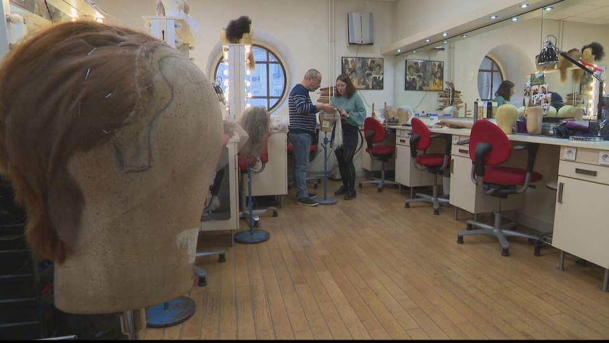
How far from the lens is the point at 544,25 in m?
3.46

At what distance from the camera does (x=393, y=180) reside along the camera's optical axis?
5.82 meters

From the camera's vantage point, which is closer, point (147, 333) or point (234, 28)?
point (147, 333)

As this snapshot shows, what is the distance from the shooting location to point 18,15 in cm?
178

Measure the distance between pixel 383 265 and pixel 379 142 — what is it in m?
2.72

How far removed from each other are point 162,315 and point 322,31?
523 centimetres

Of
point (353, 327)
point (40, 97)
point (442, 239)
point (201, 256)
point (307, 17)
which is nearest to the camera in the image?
point (40, 97)

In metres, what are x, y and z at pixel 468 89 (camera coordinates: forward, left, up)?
(4.71, -2.02, 1.00)

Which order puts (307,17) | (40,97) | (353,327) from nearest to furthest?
(40,97), (353,327), (307,17)

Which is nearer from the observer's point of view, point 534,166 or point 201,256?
point 201,256

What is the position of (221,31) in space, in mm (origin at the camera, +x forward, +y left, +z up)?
(3842, 831, 1400)

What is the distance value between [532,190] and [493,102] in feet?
3.69

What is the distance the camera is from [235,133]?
4.06ft

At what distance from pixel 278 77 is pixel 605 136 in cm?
475

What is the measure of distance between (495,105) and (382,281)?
2740 millimetres

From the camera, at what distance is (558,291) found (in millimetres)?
2264

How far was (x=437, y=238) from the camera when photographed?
10.7ft

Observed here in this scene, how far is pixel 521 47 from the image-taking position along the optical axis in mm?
3756

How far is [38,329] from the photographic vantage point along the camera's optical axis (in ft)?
4.48

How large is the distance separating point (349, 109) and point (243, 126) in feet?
6.64

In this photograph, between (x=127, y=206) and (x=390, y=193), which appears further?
(x=390, y=193)

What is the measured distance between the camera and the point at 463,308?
6.77ft

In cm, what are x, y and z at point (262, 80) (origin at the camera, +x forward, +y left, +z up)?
(641, 70, 151)
